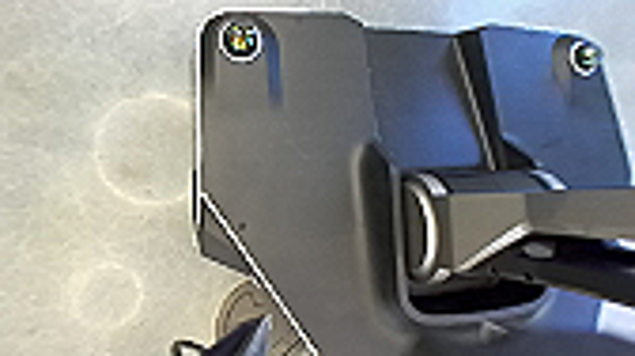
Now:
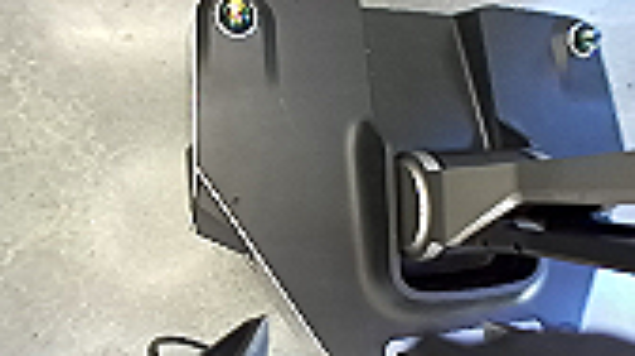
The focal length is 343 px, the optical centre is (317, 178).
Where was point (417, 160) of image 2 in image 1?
[424, 185]
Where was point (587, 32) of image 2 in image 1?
[588, 50]
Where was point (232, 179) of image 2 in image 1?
[238, 203]
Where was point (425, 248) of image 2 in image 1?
[432, 273]
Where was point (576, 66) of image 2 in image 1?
[579, 84]
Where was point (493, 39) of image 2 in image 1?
[496, 58]
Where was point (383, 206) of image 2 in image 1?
[389, 230]
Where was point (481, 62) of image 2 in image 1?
[485, 81]
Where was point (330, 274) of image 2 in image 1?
[336, 299]
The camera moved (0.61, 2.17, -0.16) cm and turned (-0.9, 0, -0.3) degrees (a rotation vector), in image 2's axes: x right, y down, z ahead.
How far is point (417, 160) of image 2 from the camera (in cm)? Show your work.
In image 1: (424, 185)
Lens distortion: small
Corrected for the turn = (424, 185) rotated by (0.9, 0, 0.3) degrees = (424, 180)
Shift in y = 180 - 160 = 20 px
Pixels from centre = 180 - 178 = 2 px
Depth = (focal length * move down - pixels from centre * move ahead) / shift = (343 * 2.17 - 2 * (-0.16)) / 20 = (744.31 - (-0.32)) / 20 = 744.63 / 20 = 37.2 cm
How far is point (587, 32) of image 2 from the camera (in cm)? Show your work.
In image 1: (588, 50)
Lens distortion: small
Corrected for the turn = (588, 50) rotated by (0.9, 0, 0.3) degrees = (590, 45)
Shift in y = 45 - 32 = 13 px
Pixels from centre = 45 - 178 = -133 px
Depth = (focal length * move down - pixels from centre * move ahead) / shift = (343 * 2.17 - (-133) * (-0.16)) / 13 = (744.31 - 21.28) / 13 = 723.03 / 13 = 55.6 cm
